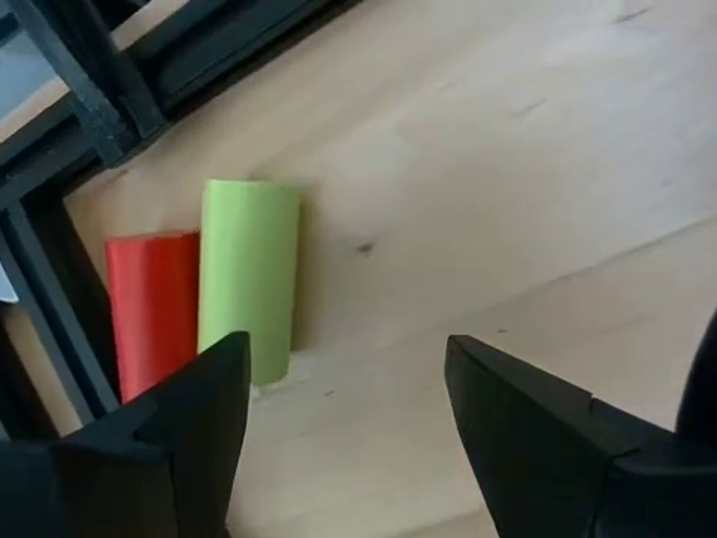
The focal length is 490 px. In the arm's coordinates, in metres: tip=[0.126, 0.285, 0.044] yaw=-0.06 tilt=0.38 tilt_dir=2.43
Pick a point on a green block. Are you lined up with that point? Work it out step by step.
Green block: at (247, 277)
Going straight down, the gripper lands at: (372, 313)
Error right in the picture: about -0.033 m
Error up in the picture: about 0.014 m
Picture right, in the arm's axes = (cos(yaw), sin(yaw)) = (cos(-0.06), sin(-0.06)) = (0.998, -0.060)
Picture up, in the arm's axes = (-sin(yaw), cos(yaw)) = (0.060, 0.998)
Move = error right * picture right + error up * picture up = -0.033 * (0.998, -0.060) + 0.014 * (0.060, 0.998) = (-0.032, 0.016) m
New position = tip + move = (0.126, 0.285) + (-0.032, 0.016) = (0.094, 0.301) m
Distance to move = sqrt((-0.032)^2 + 0.016^2) = 0.036 m
Lined up (within 0.02 m)? 0.036 >= 0.02, so no
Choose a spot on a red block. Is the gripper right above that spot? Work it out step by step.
Red block: at (151, 307)
Going straight down, the gripper lands at: (372, 313)
Error right in the picture: about -0.064 m
Error up in the picture: about 0.004 m
Picture right, in the arm's axes = (cos(yaw), sin(yaw)) = (cos(-0.06), sin(-0.06)) = (0.998, -0.060)
Picture up, in the arm's axes = (-sin(yaw), cos(yaw)) = (0.060, 0.998)
Move = error right * picture right + error up * picture up = -0.064 * (0.998, -0.060) + 0.004 * (0.060, 0.998) = (-0.064, 0.008) m
New position = tip + move = (0.126, 0.285) + (-0.064, 0.008) = (0.062, 0.293) m
Distance to move = sqrt((-0.064)^2 + 0.008^2) = 0.064 m
Lined up (within 0.02 m)? 0.064 >= 0.02, so no
